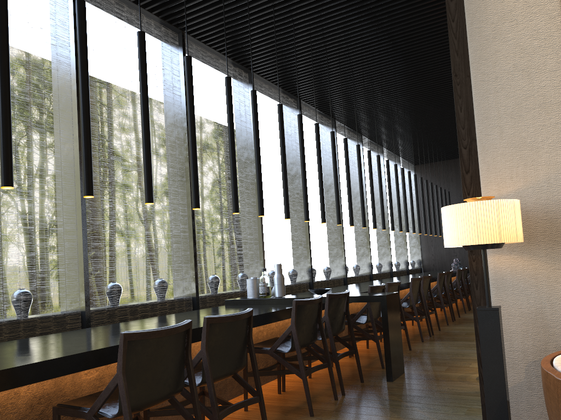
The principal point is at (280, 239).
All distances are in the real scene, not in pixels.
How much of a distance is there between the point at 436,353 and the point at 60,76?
15.7 ft

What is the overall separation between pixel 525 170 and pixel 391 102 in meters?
6.55

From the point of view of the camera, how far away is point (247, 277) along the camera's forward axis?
6670 millimetres

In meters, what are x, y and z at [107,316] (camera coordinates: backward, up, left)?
(-4.55, -0.73, 1.63)

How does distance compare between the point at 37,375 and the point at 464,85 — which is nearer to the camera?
the point at 37,375

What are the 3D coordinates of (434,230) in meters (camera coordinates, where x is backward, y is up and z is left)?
(-11.35, 0.19, -3.61)

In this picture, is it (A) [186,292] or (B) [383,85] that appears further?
(B) [383,85]

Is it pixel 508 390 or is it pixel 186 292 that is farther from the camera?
pixel 186 292

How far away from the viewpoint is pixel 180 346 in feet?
8.04

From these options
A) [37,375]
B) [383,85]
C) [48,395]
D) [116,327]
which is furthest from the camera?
[383,85]

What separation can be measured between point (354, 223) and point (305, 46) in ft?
15.1

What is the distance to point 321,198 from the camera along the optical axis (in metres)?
6.00

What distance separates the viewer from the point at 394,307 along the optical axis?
176 inches

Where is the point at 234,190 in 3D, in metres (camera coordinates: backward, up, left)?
(-4.37, 0.44, 0.41)

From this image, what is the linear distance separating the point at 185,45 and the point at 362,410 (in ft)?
15.9

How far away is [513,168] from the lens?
2.68m

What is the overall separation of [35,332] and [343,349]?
11.6ft

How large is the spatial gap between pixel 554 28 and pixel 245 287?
4.76 metres

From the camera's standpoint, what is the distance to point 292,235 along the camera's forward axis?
8364 mm

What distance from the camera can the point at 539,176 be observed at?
2.61 m

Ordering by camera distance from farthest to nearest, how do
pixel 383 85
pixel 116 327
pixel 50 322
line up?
pixel 383 85 > pixel 50 322 > pixel 116 327

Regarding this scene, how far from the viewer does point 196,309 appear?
5563mm

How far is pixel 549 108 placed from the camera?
2598 mm
